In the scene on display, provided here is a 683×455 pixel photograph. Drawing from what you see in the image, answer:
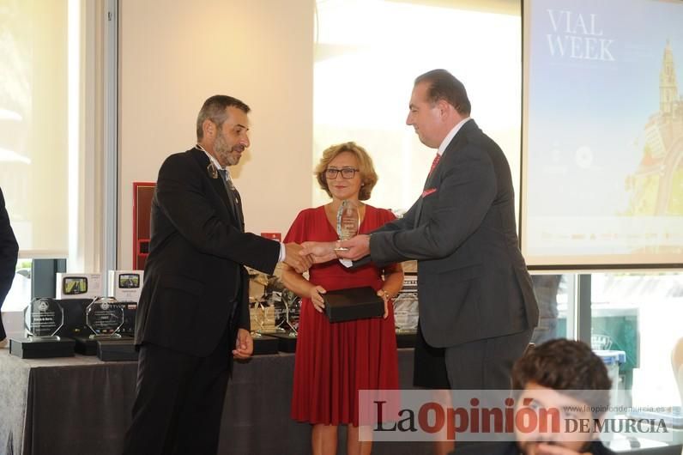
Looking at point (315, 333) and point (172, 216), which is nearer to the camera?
point (172, 216)

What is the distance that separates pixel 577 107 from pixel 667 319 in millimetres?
1959

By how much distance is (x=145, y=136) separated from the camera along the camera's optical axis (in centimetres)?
459

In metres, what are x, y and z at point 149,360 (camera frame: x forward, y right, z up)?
(3.04, -0.72, -0.50)

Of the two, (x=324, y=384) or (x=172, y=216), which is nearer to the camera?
(x=172, y=216)

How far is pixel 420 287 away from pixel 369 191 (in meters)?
1.36

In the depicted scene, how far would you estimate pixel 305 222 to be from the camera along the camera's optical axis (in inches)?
158

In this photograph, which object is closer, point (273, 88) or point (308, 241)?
point (308, 241)

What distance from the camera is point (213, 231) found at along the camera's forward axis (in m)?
3.10

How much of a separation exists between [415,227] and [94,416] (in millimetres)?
1704

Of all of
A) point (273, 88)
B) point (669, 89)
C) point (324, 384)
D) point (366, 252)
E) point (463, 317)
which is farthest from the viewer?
point (669, 89)

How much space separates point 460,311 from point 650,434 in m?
3.87

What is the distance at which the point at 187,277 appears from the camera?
3.09 metres

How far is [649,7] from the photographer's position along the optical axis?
5945mm

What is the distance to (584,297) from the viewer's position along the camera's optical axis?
20.4ft

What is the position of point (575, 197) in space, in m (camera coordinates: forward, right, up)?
(5.72, 1.65, 0.21)

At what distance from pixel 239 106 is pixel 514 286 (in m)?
1.37

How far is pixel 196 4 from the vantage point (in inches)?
186

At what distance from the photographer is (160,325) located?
3.03 metres

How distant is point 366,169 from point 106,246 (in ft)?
5.15

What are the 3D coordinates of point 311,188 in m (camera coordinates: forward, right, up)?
(5.01, -0.19, 0.24)

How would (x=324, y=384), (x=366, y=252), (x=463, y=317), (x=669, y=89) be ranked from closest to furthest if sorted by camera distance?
(x=463, y=317) → (x=366, y=252) → (x=324, y=384) → (x=669, y=89)

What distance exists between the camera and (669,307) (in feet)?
21.1
